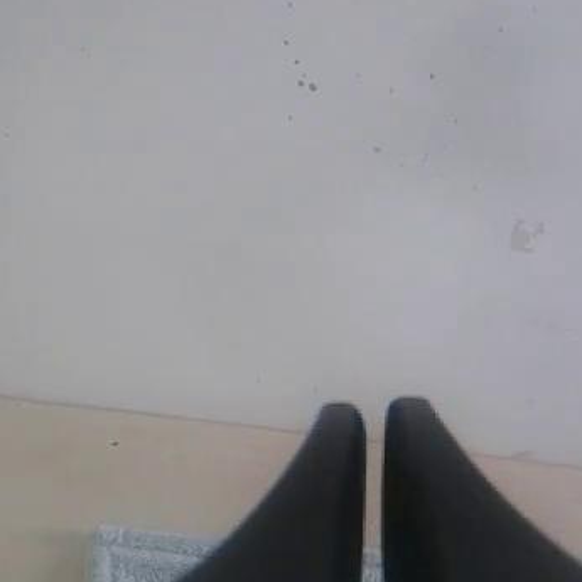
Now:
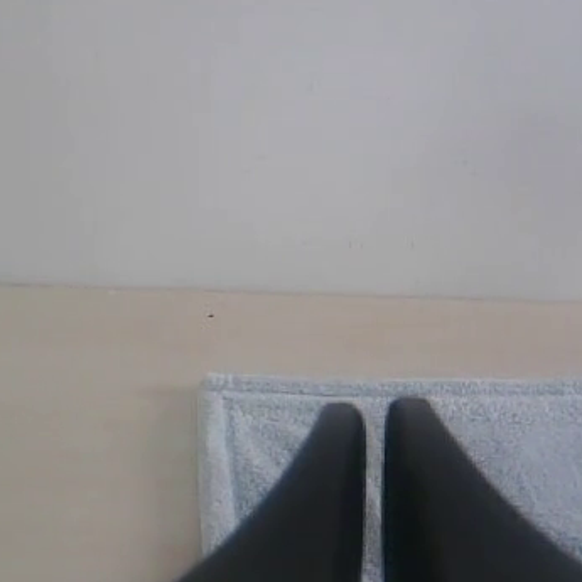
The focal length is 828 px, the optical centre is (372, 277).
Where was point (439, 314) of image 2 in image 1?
hidden
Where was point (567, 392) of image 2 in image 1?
hidden
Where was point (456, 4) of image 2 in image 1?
[381, 193]
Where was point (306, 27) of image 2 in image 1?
[242, 195]
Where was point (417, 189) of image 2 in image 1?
[326, 341]
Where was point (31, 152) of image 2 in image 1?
out of view
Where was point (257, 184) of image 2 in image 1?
[178, 320]
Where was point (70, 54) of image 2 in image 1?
[17, 191]
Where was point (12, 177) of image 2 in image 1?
out of view
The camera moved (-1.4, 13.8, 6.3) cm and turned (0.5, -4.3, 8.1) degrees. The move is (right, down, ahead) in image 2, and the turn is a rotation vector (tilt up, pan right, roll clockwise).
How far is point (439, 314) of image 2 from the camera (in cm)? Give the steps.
In image 1: hidden, so can't triangulate
Depth ≈ 69.2 cm
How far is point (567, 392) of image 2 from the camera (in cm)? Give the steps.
In image 1: hidden, so can't triangulate
Depth ≈ 55.4 cm
